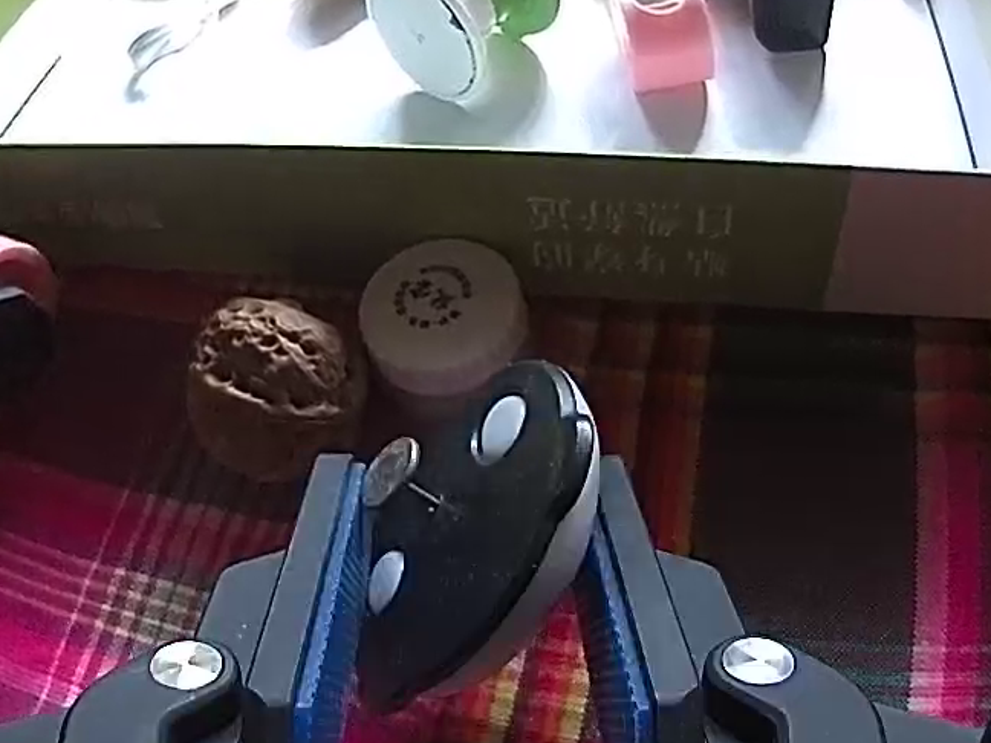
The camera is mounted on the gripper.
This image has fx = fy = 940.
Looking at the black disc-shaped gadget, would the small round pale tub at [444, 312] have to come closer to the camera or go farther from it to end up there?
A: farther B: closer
B
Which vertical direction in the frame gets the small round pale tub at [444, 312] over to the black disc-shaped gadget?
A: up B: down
B
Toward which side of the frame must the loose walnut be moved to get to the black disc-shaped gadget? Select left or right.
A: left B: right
B
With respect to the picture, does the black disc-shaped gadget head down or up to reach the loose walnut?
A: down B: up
B
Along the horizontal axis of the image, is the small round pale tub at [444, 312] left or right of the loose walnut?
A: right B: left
A
